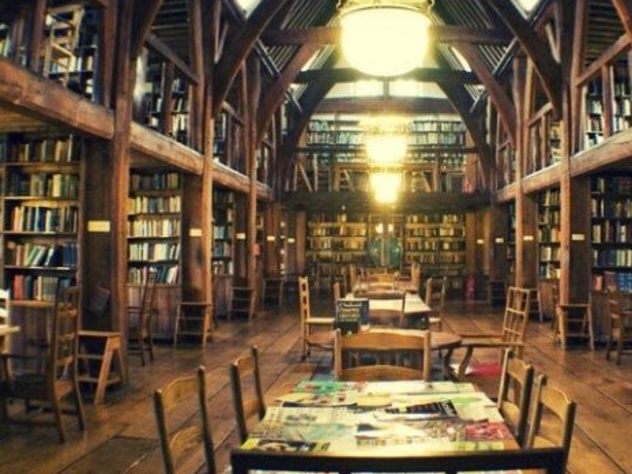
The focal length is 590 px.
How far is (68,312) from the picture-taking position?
14.6 ft

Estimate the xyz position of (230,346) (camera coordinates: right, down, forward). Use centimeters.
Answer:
(-105, 138, 763)

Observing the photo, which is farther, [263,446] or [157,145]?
[157,145]

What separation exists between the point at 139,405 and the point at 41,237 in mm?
2922

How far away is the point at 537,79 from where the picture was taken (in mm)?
10041

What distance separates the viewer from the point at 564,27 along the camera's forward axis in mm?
7493

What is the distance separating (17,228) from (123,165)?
6.78 feet

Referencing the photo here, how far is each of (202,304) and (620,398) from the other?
4.96 meters

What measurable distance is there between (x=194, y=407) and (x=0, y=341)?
142 cm

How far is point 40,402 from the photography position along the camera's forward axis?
4467 mm

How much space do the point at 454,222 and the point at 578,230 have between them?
843 centimetres

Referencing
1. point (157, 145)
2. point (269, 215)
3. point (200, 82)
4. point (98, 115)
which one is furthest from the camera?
point (269, 215)

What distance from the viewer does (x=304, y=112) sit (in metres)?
14.2

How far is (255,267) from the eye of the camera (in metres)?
11.5

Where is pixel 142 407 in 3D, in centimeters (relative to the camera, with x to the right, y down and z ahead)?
(-134, 133, 481)

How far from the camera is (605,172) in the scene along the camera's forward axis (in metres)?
8.09

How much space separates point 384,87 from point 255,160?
7627 millimetres

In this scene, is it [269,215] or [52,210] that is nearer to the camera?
[52,210]

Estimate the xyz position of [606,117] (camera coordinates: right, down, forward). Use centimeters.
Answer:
(326, -133, 632)

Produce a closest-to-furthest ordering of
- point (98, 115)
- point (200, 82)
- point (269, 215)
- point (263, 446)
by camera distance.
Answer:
point (263, 446) → point (98, 115) → point (200, 82) → point (269, 215)

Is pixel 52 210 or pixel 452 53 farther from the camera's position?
pixel 452 53

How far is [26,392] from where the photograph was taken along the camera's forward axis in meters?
4.21

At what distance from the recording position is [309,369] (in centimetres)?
610
